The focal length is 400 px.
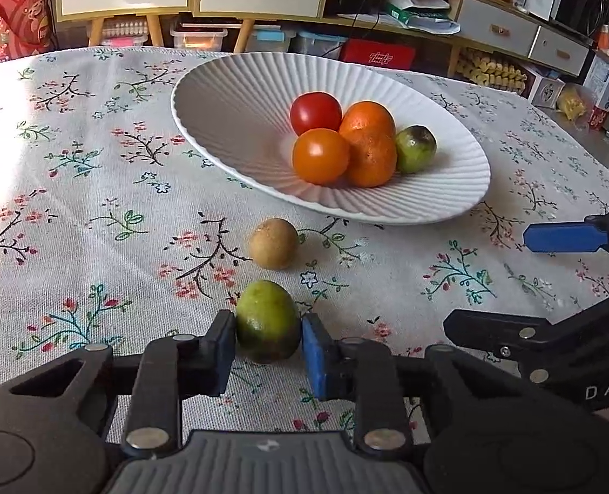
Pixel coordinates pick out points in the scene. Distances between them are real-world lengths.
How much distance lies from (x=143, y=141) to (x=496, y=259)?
24.9 cm

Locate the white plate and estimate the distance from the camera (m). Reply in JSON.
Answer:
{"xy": [226, 114], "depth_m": 0.248}

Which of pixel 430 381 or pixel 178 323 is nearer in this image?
pixel 430 381

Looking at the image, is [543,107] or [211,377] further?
[543,107]

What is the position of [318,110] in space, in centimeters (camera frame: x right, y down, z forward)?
(1.1, -9.2, 26.3)

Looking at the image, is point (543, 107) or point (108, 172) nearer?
point (108, 172)

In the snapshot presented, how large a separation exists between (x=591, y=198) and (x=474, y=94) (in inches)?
8.83

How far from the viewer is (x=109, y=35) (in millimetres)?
950

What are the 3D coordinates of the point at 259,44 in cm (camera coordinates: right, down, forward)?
(-13.2, -63.6, 114.6)

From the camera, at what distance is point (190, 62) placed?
0.351 meters

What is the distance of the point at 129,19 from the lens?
0.935 meters

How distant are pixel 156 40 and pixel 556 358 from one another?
1208mm

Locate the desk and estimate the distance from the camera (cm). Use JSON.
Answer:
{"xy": [10, 194], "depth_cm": 19.0}

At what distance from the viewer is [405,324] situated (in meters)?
0.192

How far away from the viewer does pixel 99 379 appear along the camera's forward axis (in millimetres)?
78

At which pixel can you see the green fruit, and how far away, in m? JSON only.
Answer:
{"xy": [268, 320], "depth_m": 0.144}

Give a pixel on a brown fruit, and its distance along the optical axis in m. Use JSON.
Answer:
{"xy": [273, 243], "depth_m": 0.184}

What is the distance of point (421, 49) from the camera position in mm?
1412

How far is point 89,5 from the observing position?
2.709 ft

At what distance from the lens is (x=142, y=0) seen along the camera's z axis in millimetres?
878

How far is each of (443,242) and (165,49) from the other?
0.328 m
